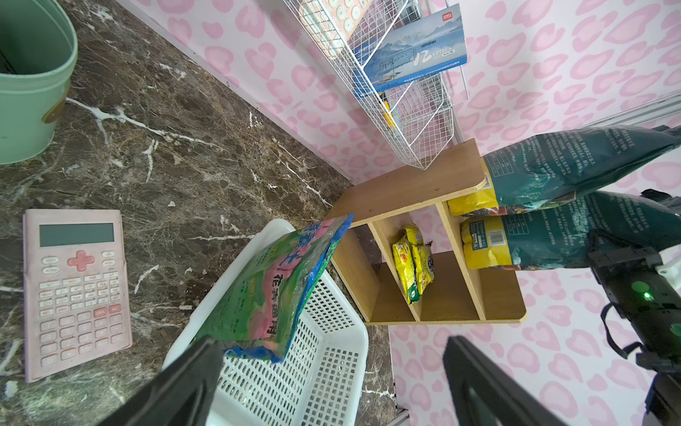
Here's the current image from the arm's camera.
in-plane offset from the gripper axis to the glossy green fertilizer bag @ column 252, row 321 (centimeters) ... left 8.7 / down 12.6
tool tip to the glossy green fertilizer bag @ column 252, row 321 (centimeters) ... 19.3
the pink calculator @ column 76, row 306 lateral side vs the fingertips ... left
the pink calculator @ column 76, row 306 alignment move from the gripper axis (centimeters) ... left 28.0 / down 11.6
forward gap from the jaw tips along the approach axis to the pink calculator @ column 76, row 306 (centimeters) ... 12.6
